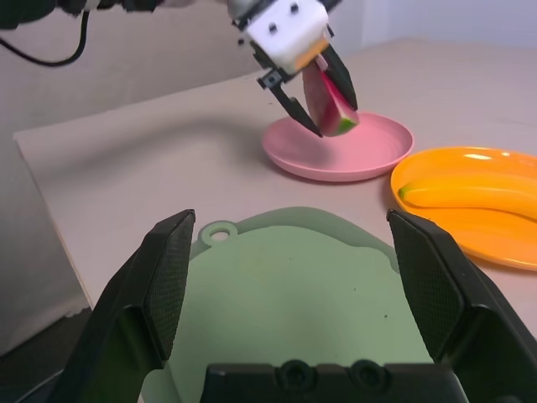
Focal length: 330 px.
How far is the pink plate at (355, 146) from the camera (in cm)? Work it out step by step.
True size ≈ 18.9 cm
Edges: (266, 153), (413, 143)
Size in the image = √((413 - 266)² + (153 - 143)²) = 147 px
Depth = focal length × true size / size in the image = 330 × 18.9 / 147 = 42.4 cm
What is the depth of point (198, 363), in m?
0.228
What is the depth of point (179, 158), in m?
0.502
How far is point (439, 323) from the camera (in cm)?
8.9
